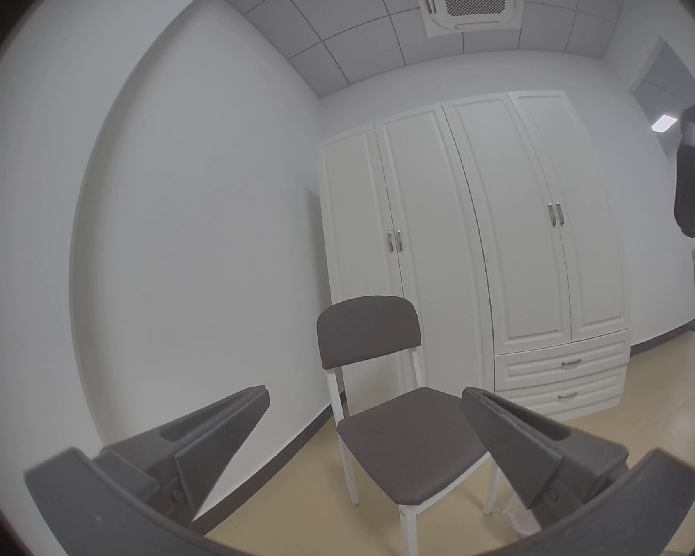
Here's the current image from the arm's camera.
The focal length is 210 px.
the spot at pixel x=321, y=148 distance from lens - 1.20 m
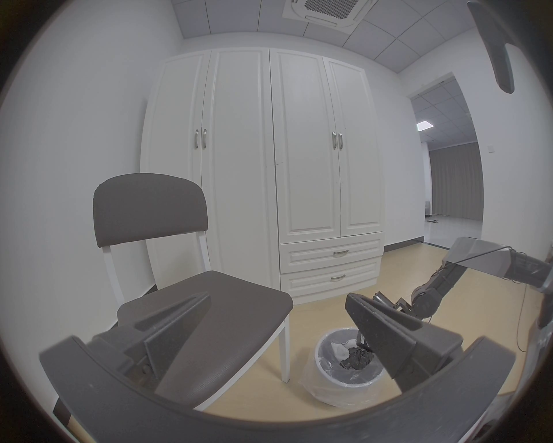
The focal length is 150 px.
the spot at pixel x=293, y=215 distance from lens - 0.84 m
